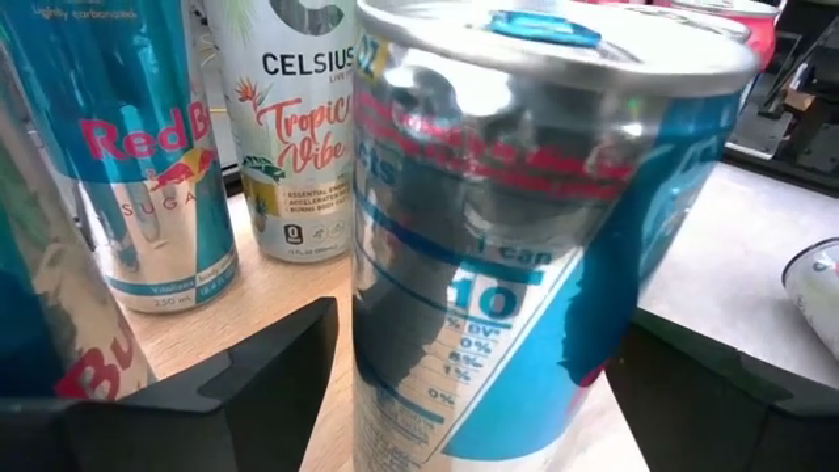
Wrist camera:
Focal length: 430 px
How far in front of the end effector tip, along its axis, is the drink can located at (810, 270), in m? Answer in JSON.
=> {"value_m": 0.139}
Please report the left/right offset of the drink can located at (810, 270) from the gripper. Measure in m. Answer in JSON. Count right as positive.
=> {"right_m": 0.226}
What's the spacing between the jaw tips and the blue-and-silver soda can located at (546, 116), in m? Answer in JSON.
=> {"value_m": 0.067}
